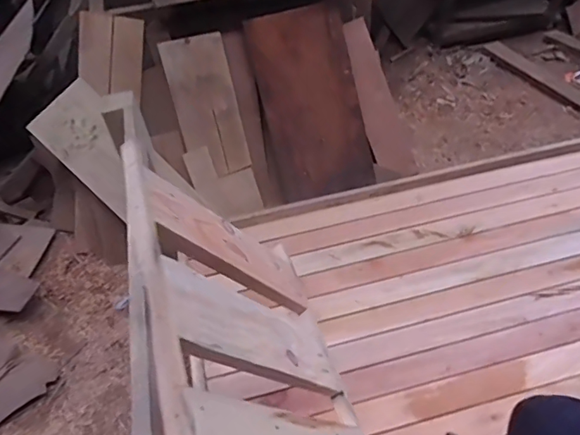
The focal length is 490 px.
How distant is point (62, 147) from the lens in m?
1.591

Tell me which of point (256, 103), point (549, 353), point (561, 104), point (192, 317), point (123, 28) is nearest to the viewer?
point (192, 317)

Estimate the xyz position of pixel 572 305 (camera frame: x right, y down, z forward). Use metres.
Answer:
(0.712, 0.222, 1.227)

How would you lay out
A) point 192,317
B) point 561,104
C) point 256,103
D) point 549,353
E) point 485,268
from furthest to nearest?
point 561,104, point 256,103, point 485,268, point 549,353, point 192,317

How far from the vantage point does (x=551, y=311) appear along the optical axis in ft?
3.990

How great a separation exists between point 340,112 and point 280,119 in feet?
0.741

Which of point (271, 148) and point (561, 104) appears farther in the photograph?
point (561, 104)

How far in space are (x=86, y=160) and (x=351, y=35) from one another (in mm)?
1015

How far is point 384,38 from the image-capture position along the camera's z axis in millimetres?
2497

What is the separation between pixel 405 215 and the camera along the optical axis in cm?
144.9

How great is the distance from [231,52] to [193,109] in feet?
0.775

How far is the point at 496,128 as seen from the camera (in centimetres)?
220.6

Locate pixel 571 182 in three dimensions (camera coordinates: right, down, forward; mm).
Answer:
(854, -107, 1478)

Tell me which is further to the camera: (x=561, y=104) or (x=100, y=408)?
(x=561, y=104)

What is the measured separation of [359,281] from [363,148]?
2.327ft

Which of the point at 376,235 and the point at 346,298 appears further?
the point at 376,235

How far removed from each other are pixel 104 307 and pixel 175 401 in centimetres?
140.6

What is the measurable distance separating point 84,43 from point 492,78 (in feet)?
6.151

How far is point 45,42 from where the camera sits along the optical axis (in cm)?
206.4

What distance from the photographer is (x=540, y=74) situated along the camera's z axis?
239.7 cm

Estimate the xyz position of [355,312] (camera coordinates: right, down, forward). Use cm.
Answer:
(16.9, 24.4, 125.4)

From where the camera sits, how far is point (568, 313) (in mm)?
1199
